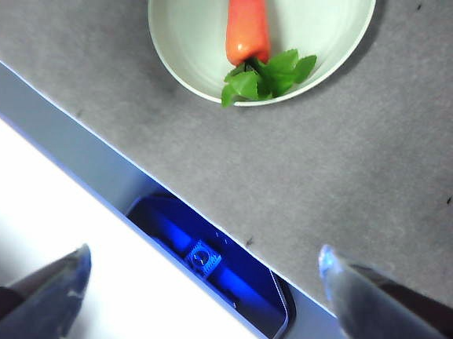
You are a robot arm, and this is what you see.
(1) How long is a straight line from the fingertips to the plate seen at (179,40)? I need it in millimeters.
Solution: 283 millimeters
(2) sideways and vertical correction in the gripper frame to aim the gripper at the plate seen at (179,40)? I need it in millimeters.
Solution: 28 millimeters to the left, 81 millimeters up
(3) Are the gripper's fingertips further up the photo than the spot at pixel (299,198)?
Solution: no
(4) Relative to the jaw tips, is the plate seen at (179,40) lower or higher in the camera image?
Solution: higher
